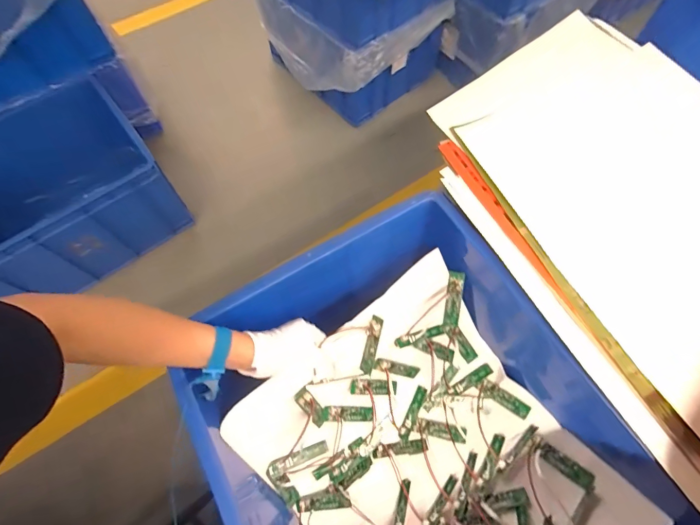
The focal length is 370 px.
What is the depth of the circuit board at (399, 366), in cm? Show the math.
Endpoints: (375, 362), (417, 373)
True size ≈ 6.4 cm
Apparent size = √((417 − 375)² + (373 − 362)²) = 43 px
Distance = focal length × true size ÷ apparent size = 370 × 6.4 ÷ 43 = 55.1 cm
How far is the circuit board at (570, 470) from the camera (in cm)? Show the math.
Endpoints: (539, 445), (594, 486)
True size ≈ 8.6 cm
Apparent size = √((594 − 539)² + (486 − 445)²) = 69 px
Distance = focal length × true size ÷ apparent size = 370 × 8.6 ÷ 69 = 46.1 cm
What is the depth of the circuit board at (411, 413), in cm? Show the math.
Endpoints: (424, 387), (401, 440)
True size ≈ 8.6 cm
Apparent size = √((424 − 401)² + (440 − 387)²) = 58 px
Distance = focal length × true size ÷ apparent size = 370 × 8.6 ÷ 58 = 54.9 cm
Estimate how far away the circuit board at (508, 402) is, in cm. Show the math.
Endpoints: (481, 385), (529, 412)
True size ≈ 8.0 cm
Apparent size = √((529 − 481)² + (412 − 385)²) = 55 px
Distance = focal length × true size ÷ apparent size = 370 × 8.0 ÷ 55 = 53.8 cm
